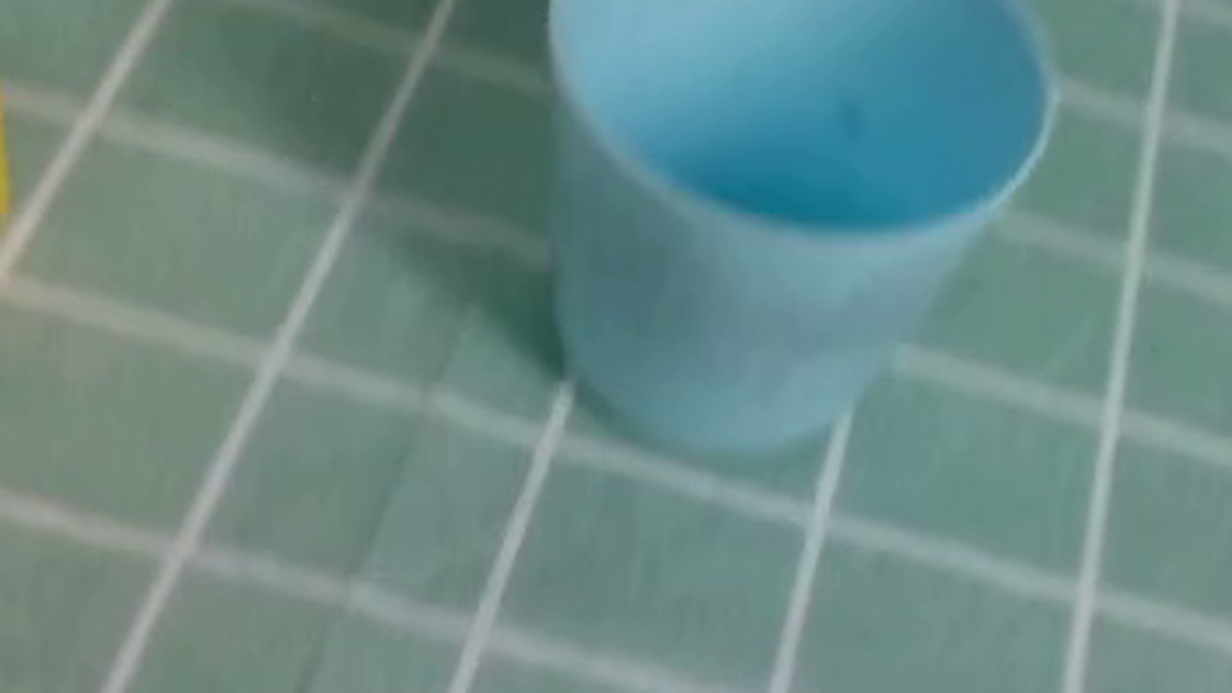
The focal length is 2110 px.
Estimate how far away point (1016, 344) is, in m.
0.415
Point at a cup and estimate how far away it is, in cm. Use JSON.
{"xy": [806, 89], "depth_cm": 38.4}
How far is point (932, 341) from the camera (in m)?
0.410
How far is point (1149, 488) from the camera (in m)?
0.401
